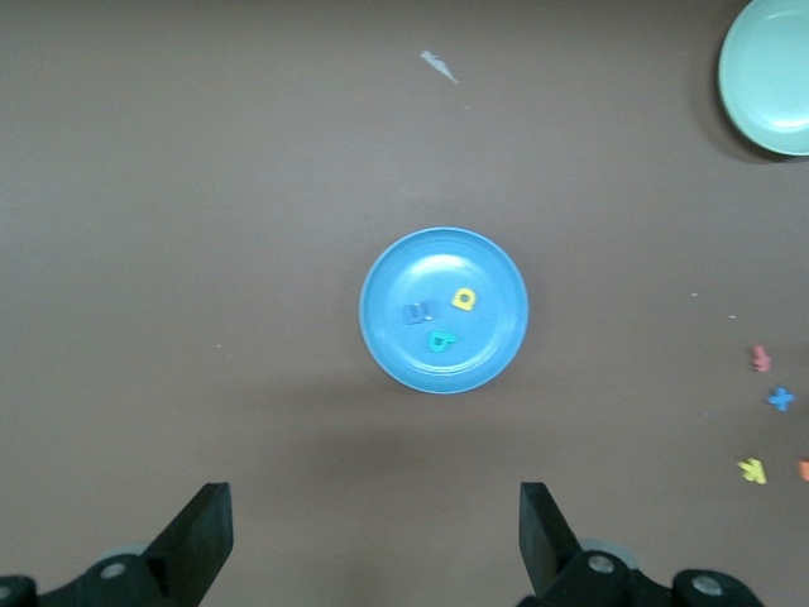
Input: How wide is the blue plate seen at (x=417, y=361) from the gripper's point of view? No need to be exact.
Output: I'd put it at 20 centimeters.
